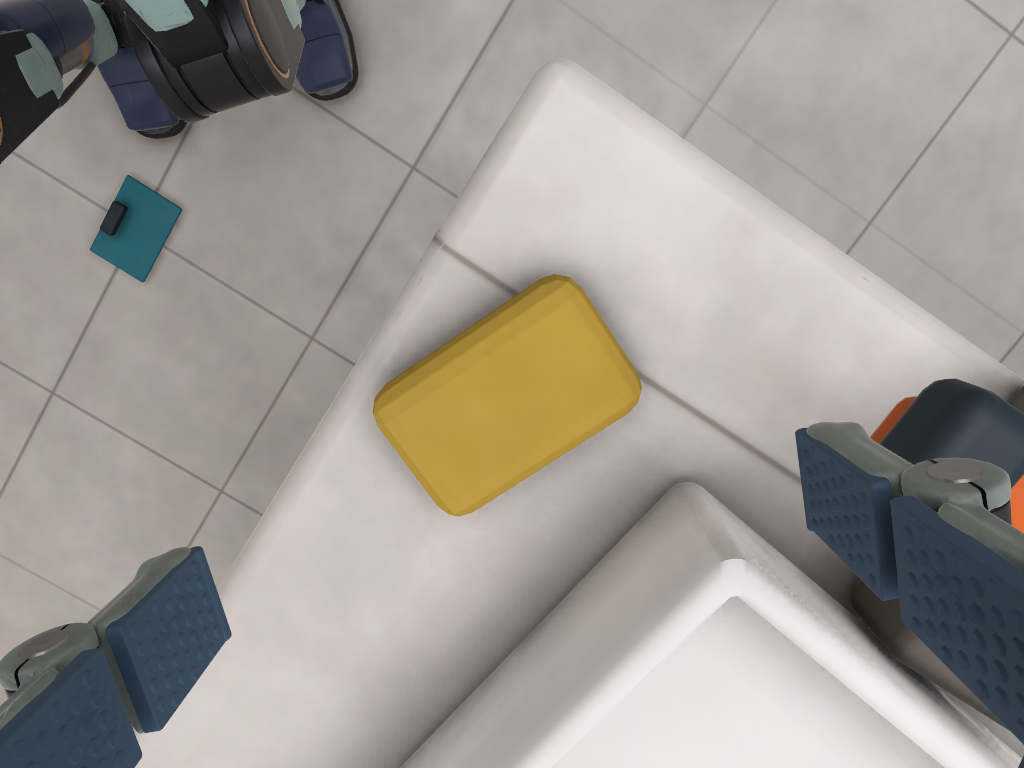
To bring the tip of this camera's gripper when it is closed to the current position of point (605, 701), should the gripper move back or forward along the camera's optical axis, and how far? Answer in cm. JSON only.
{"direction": "forward", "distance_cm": 8.3}

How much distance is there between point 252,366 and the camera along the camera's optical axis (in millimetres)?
1106

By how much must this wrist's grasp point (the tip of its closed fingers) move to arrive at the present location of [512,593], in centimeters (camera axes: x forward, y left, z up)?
(16.2, -0.3, -6.1)

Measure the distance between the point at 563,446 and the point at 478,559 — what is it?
0.077m

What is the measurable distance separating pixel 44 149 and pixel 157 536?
61.4 centimetres

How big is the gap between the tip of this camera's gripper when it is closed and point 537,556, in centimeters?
16.4

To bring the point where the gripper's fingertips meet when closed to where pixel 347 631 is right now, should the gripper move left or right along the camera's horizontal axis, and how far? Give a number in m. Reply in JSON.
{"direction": "left", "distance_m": 0.075}

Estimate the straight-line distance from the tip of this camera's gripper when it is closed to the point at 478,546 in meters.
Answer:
0.162

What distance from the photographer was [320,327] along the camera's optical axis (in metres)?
1.091

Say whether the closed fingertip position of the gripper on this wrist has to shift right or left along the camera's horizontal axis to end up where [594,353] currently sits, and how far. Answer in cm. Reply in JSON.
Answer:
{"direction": "right", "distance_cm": 3.4}

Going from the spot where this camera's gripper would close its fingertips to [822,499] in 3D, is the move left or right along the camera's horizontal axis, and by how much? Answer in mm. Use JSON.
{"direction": "right", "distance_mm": 68}

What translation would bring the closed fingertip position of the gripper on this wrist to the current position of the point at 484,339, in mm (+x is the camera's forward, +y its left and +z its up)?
(108, 8, 52)

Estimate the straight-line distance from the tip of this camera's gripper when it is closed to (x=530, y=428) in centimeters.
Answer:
11.6

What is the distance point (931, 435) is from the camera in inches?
7.31

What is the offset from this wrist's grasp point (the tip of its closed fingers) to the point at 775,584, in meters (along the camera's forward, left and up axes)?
(0.075, -0.092, -0.033)

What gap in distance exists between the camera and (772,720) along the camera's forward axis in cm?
32.9

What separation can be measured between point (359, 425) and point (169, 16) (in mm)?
383

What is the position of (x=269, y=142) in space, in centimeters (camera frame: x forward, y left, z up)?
(103.0, 35.0, 34.8)

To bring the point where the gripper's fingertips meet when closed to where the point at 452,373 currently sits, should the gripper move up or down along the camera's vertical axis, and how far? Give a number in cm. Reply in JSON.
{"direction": "up", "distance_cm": 3.9}

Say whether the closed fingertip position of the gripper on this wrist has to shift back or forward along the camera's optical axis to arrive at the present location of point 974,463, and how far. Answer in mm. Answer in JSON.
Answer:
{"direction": "back", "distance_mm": 43}
